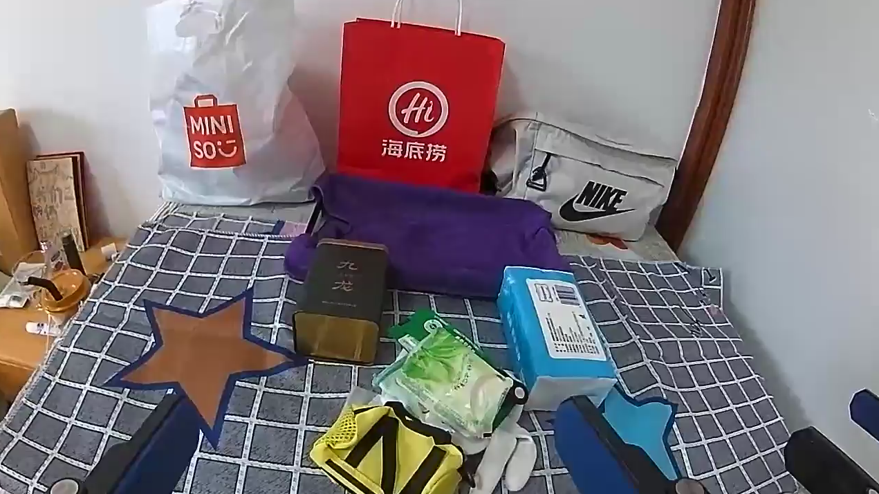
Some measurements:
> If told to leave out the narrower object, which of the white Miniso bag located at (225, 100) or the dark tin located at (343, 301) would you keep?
the white Miniso bag
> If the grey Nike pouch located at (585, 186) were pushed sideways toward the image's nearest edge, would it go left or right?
right
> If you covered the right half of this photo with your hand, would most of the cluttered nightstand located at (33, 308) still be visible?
yes
